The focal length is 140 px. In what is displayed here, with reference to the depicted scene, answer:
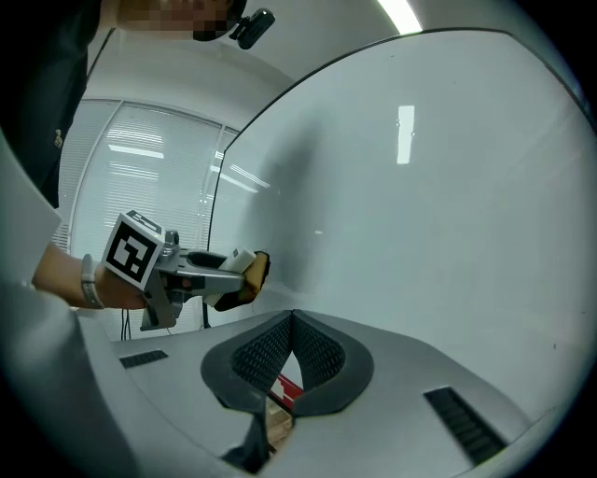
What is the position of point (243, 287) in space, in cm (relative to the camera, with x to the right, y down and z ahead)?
(-8.2, 7.5, 19.9)

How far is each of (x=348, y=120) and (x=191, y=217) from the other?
117.7 cm

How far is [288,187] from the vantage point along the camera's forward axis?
0.284 m

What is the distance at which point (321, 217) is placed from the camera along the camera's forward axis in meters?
0.224

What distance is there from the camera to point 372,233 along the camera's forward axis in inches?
6.64

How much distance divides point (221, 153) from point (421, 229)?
1393 mm

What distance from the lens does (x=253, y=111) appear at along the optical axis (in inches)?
43.76

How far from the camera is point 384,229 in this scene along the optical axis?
15.9 centimetres

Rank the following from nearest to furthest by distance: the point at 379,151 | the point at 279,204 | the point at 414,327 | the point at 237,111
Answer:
the point at 414,327
the point at 379,151
the point at 279,204
the point at 237,111

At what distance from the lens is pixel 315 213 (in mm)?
233

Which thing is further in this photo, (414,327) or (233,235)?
(233,235)

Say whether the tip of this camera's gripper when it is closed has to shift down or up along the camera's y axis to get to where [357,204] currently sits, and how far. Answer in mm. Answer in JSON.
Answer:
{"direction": "up", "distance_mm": 99}

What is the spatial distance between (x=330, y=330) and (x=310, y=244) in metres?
0.168

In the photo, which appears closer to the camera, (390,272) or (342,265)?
(390,272)

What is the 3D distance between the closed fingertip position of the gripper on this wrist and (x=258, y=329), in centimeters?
3.7

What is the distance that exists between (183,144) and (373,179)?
137.6 cm

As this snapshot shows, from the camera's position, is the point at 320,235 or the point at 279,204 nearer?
the point at 320,235

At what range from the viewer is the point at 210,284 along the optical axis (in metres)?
0.167

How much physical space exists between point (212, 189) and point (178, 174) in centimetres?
29.6

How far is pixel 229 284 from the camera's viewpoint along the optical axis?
0.180 metres

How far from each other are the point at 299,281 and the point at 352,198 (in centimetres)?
16.1

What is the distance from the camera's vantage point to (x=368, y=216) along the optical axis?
6.85 inches

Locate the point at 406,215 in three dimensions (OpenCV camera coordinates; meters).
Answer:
(0.129, -0.027, 0.143)

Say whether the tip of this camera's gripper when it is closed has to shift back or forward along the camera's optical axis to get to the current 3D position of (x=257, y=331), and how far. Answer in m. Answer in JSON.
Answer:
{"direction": "back", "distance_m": 0.037}

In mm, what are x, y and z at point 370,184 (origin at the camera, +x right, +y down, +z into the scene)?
(101, -73, 175)

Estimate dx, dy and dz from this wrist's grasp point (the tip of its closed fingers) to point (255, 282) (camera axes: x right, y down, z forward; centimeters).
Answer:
(-5.6, 1.3, 9.1)

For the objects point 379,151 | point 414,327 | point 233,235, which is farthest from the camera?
point 233,235
